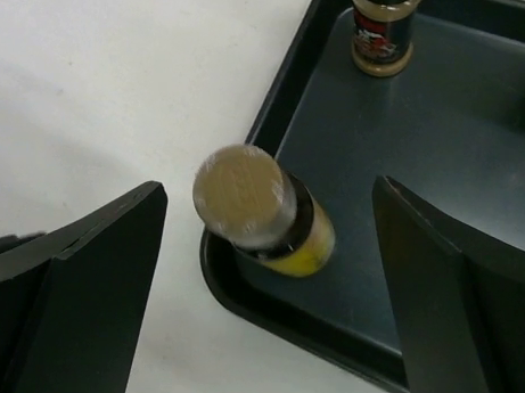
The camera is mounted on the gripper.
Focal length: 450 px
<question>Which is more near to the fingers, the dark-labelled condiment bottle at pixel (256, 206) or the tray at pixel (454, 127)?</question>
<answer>The dark-labelled condiment bottle</answer>
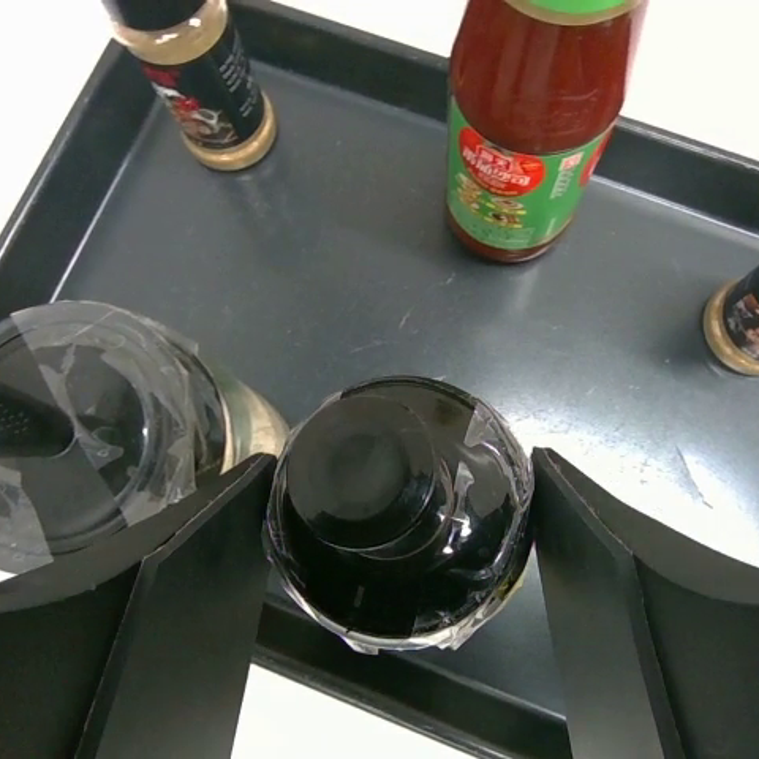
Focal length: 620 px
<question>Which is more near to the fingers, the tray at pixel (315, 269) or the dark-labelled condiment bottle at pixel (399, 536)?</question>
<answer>The dark-labelled condiment bottle</answer>
